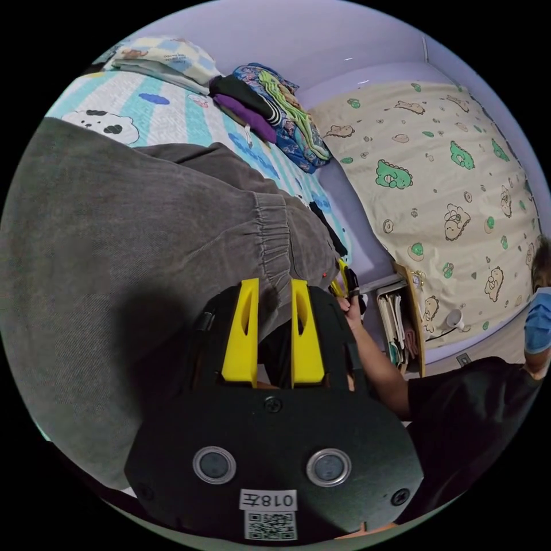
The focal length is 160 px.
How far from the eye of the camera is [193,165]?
0.18 m

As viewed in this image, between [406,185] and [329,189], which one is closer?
[406,185]

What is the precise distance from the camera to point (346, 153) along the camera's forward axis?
102.9 cm

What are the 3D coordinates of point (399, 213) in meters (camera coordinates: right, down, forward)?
(0.965, -0.524, 0.987)

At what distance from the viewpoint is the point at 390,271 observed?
3.857 feet

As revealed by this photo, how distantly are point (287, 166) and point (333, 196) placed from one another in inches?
25.46

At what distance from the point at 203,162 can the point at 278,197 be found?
146mm

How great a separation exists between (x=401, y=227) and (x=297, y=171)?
3.033ft

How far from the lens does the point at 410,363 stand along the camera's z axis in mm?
816

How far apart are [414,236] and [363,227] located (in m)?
0.44

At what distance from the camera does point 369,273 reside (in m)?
1.30

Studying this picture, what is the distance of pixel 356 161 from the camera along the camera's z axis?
100.1 cm

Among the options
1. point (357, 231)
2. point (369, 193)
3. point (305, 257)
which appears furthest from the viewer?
point (357, 231)

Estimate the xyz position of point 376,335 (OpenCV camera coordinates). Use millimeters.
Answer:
(702, 395, 978)

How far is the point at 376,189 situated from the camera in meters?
1.01

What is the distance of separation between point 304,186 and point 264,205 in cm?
99.3

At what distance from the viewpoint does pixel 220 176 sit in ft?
0.70

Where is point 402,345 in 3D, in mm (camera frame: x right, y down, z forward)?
(814, 430, 811)

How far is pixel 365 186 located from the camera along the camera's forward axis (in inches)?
40.98

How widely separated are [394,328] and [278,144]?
4.684 ft

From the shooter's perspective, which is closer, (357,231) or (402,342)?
(402,342)

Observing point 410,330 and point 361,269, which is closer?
point 410,330

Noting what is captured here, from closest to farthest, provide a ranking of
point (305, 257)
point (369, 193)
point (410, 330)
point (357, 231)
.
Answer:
point (305, 257)
point (410, 330)
point (369, 193)
point (357, 231)
